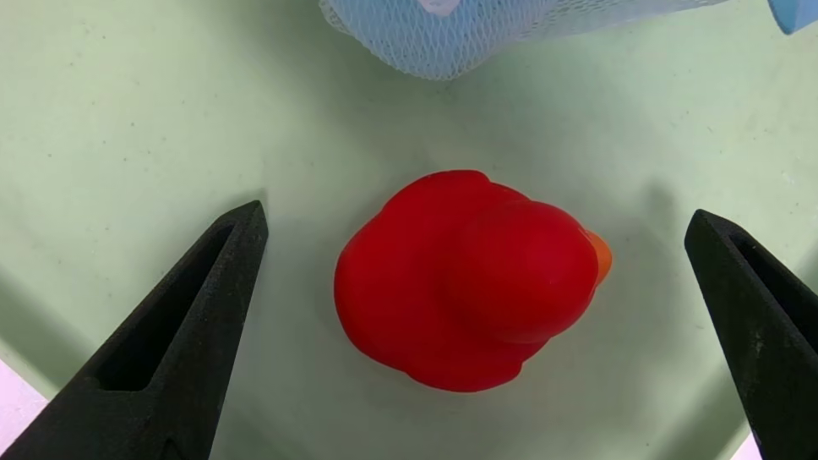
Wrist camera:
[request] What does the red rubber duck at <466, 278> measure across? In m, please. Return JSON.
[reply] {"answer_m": 0.045}
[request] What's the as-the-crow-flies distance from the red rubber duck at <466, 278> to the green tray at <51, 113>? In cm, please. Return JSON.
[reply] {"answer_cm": 10.1}
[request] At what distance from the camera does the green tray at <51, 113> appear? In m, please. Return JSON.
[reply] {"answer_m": 0.122}
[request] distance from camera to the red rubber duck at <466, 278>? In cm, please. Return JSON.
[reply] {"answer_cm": 10.1}
